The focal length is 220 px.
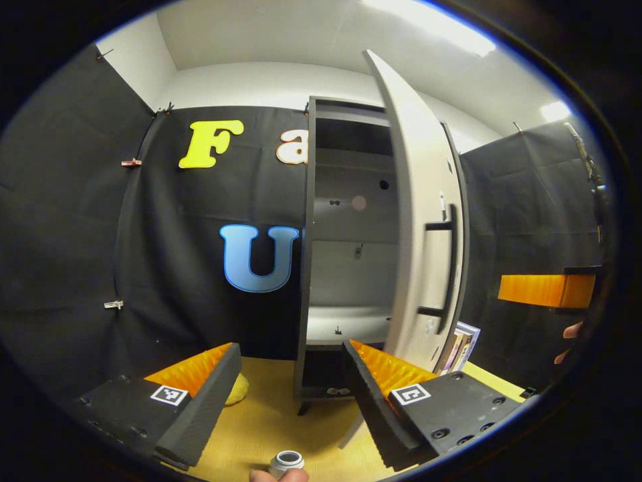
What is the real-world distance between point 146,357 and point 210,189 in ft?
3.24

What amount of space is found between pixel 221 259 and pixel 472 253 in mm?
1359

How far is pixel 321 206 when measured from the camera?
67.4cm

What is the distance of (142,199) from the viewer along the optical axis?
2.210 feet

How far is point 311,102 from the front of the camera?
41.7 centimetres

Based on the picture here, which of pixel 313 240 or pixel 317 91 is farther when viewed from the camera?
pixel 317 91

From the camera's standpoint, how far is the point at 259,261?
0.79 meters

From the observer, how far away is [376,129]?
0.49 meters

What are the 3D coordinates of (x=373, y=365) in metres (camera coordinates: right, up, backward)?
(0.035, -0.084, -0.107)

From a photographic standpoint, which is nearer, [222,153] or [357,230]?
[357,230]

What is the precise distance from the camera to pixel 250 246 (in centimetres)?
79.0

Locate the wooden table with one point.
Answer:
[279, 422]

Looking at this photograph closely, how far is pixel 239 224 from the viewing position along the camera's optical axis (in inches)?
31.01

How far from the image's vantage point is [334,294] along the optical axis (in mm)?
668

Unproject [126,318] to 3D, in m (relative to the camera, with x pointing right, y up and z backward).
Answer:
(-0.833, -0.392, -0.586)

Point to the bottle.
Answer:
(287, 462)

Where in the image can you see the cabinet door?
(422, 220)

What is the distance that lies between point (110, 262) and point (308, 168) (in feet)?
2.85

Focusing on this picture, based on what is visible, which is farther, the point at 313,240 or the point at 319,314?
the point at 313,240

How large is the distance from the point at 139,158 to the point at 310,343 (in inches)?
43.06
